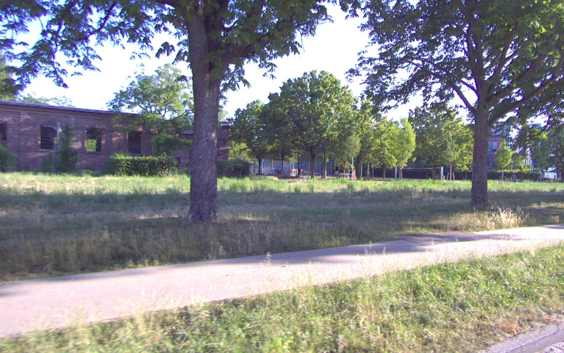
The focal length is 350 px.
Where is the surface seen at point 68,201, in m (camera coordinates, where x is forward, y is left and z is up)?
(10.61, 6.33, -0.70)

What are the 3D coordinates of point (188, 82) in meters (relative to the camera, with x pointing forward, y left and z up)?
(7.38, 1.93, 1.88)

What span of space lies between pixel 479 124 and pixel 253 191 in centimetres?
934

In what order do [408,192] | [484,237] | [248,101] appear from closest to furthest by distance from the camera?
[484,237]
[408,192]
[248,101]

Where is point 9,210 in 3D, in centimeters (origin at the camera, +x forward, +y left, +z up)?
(853, 648, -78)

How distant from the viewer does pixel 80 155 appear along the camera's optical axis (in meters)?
39.5

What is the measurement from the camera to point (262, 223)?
7410 millimetres

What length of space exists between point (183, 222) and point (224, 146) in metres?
41.5

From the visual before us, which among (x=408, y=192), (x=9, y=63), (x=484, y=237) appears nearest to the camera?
(x=484, y=237)

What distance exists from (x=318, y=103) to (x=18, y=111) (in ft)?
101

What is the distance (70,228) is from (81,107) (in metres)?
39.3

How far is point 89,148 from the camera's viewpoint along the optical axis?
40.0 m

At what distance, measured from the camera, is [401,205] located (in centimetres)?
1152

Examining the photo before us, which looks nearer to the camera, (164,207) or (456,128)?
(164,207)

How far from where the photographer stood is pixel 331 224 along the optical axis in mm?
7865

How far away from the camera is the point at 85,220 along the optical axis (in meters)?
6.75

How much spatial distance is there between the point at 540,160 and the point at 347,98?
45854 mm

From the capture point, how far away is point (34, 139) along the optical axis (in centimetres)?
3736

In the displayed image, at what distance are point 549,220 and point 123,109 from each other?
41583mm

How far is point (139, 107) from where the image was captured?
128ft

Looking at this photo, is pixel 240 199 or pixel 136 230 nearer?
pixel 136 230

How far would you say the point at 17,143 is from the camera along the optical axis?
120 feet

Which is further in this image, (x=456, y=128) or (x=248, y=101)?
(x=248, y=101)
